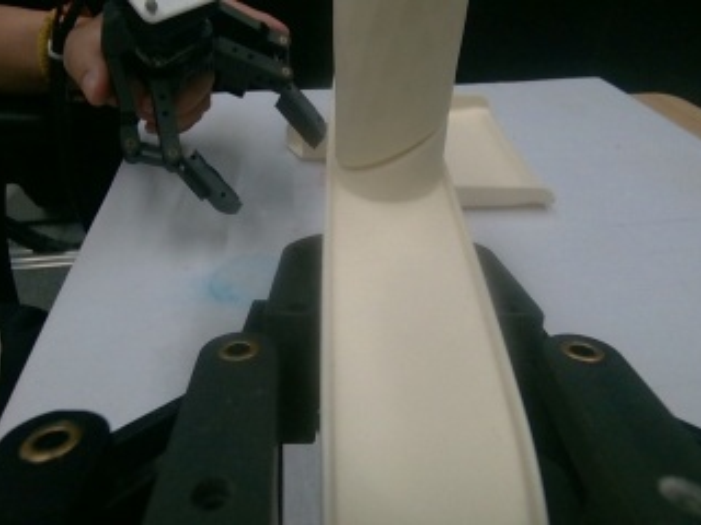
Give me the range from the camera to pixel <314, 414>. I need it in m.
Somewhere near 0.078 meters.
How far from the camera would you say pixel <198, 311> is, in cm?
About 24.6 centimeters.
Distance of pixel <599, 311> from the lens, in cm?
25.0 centimeters, roughly.
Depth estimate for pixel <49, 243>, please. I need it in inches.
Looks like 51.6 inches.
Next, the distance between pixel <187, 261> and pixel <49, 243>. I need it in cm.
Approximately 127.4 centimeters.
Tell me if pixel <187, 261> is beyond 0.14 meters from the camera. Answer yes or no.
Yes
